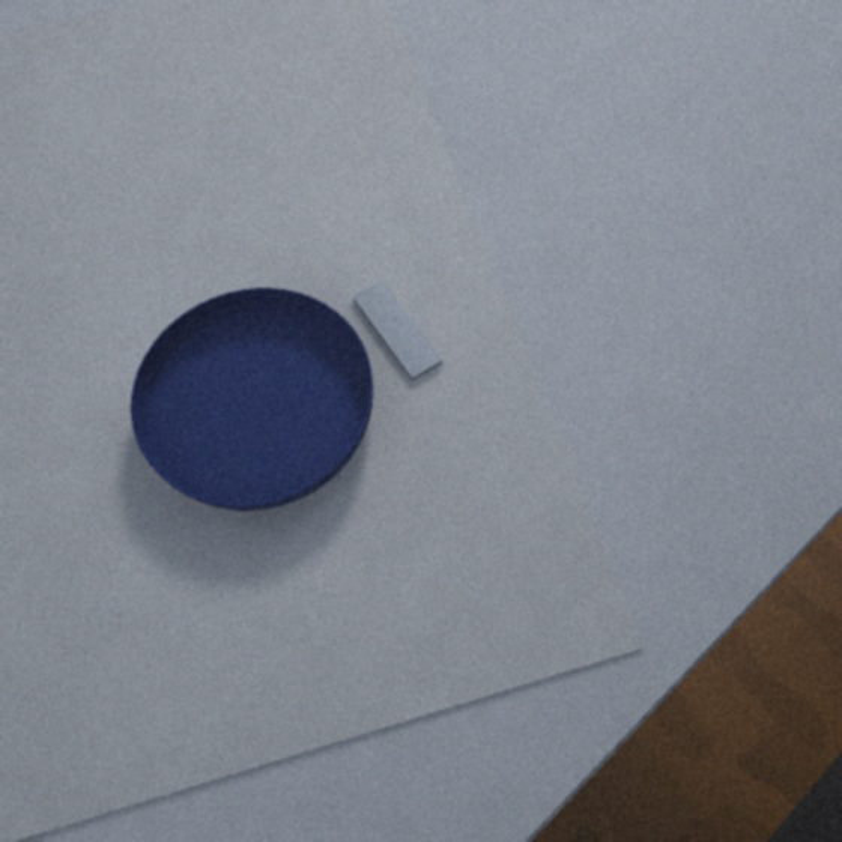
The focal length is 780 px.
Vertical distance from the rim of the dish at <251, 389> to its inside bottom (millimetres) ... 16
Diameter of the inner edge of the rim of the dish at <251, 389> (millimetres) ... 123
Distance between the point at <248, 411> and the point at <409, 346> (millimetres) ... 94
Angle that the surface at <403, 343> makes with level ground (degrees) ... 0
